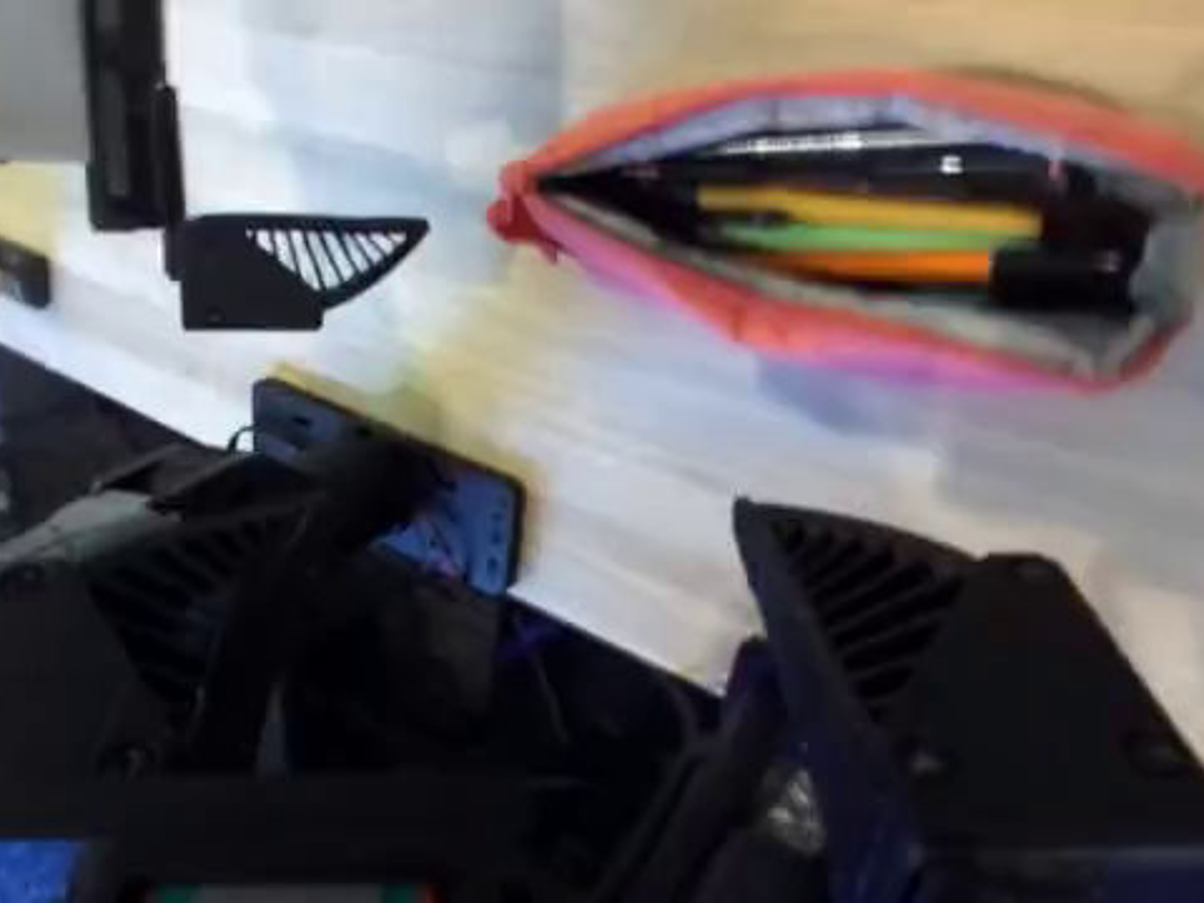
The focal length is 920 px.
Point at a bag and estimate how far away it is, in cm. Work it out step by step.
Pixel: (854, 324)
Endpoints: (502, 172), (1189, 258)
Size in pixels = sqrt((1189 - 502)^2 + (258 - 172)^2) = 692 px
Physical size ≈ 21.1 cm
Depth = focal length * physical size / size in pixels = 920 * 21.1 / 692 = 28.1 cm
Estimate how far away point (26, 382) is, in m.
1.52
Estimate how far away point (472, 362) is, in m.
0.47
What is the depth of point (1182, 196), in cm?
24.9
